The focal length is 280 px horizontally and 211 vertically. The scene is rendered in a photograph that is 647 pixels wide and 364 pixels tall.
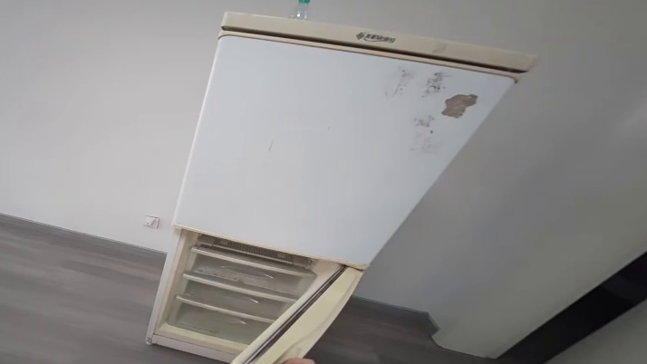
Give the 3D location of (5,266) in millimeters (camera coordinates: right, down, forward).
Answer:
(-1638, 609, 973)

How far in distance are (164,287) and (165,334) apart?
1.121 feet

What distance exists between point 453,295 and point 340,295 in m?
1.366

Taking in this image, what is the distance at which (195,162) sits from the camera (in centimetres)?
58.7

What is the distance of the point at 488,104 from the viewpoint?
660mm

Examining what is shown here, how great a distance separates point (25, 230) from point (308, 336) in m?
1.906

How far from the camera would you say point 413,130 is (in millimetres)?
640

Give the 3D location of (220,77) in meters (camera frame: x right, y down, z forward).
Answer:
(-0.186, -0.267, 0.522)

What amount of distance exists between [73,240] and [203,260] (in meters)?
1.173

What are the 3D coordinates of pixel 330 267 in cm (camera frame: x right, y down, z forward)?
(2.1, 33.7, 90.5)

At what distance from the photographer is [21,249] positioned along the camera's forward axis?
1.105 m

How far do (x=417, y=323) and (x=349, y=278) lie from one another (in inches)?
53.35

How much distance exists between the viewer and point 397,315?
69.59 inches

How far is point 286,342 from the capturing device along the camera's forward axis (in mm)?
448

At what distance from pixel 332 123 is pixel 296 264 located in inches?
23.22

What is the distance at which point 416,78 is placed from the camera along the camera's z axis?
0.598 meters

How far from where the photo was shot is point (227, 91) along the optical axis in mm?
534

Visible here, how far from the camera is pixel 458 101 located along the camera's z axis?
25.09 inches
